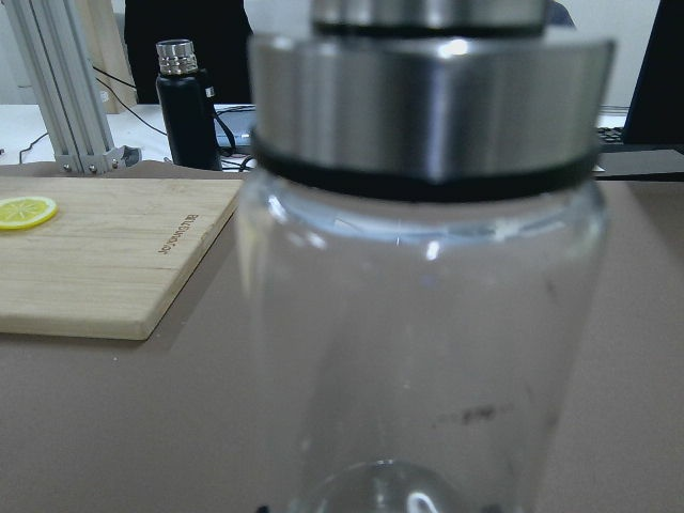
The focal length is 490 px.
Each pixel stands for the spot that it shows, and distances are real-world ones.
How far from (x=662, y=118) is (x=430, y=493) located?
1.613 feet

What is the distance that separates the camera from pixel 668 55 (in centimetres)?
48.6

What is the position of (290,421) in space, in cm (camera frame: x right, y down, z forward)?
(-2.8, 8.9, 26.4)

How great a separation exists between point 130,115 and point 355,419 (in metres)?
1.17

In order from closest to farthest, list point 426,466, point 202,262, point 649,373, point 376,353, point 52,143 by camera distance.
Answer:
point 426,466, point 376,353, point 649,373, point 202,262, point 52,143

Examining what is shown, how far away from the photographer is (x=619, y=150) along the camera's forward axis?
698mm

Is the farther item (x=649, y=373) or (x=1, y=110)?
(x=1, y=110)

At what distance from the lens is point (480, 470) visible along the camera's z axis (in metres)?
0.23

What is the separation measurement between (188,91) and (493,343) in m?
0.57

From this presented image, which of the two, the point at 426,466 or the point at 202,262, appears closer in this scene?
the point at 426,466

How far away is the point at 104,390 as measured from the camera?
0.973 feet

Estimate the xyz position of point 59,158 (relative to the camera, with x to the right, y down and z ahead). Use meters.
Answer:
(-0.333, -0.113, 0.579)

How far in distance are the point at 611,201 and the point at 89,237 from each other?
489 millimetres

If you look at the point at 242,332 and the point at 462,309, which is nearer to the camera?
the point at 462,309

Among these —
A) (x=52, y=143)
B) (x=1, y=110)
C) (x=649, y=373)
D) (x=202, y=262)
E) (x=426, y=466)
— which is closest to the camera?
(x=426, y=466)

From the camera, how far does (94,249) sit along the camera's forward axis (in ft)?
1.34

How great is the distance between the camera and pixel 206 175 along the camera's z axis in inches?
21.99

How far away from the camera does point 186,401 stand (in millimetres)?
287

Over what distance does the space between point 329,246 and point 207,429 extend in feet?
0.42

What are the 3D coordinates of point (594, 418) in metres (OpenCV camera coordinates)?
(0.136, 0.088, 0.266)

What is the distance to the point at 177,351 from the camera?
1.062ft

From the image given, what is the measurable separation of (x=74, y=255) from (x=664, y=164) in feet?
2.29

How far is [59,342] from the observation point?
0.34 meters
